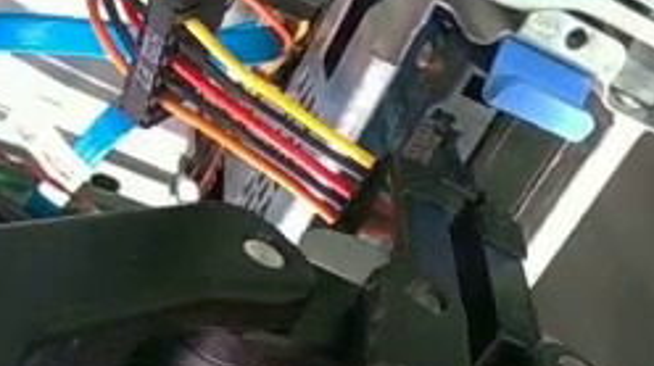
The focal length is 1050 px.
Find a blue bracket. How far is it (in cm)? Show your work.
Position in the image: (544, 88)
Edge pixels: (489, 64), (595, 117)
Apparent size = sqrt((595 - 489)**2 + (117 - 64)**2) = 119 px
Real size ~ 1.8 cm
Depth = focal length * real size / apparent size = 1050 * 1.8 / 119 = 15.9 cm
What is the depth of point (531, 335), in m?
0.13
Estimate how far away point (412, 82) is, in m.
0.17
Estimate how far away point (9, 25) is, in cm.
18.2
